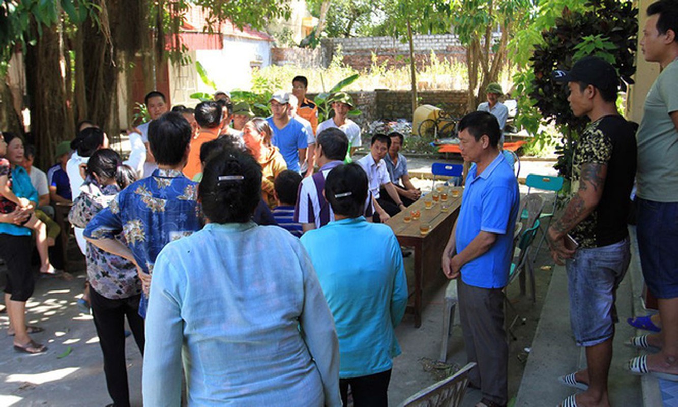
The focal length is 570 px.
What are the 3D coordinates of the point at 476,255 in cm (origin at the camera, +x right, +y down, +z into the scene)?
(80, 30, 336)

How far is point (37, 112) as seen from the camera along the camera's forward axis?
7164 mm

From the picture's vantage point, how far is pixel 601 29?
5.18m

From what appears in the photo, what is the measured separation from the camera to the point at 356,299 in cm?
254

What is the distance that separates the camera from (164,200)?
279cm

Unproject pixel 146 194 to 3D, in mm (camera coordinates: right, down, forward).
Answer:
(-934, -46, 2789)

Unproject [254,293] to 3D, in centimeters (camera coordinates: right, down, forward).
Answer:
(-25, 27, 172)

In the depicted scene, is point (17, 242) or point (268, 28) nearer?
point (17, 242)

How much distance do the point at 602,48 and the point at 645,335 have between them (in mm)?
2532

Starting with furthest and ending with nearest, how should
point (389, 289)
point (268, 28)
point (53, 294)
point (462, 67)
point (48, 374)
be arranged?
1. point (268, 28)
2. point (462, 67)
3. point (53, 294)
4. point (48, 374)
5. point (389, 289)

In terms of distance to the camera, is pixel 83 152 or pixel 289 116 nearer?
pixel 83 152

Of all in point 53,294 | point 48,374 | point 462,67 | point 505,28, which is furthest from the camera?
point 462,67

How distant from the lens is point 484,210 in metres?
3.31

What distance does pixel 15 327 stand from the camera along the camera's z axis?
4.69m

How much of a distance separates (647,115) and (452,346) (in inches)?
98.2

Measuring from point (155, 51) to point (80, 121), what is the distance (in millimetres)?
1422

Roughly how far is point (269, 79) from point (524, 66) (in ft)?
40.3

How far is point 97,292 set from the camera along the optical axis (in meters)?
3.41

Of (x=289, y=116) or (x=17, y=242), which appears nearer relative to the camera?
(x=17, y=242)

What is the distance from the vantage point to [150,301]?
1681 millimetres

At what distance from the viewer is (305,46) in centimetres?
2670

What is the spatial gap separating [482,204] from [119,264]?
7.06ft

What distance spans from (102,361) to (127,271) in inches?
63.6
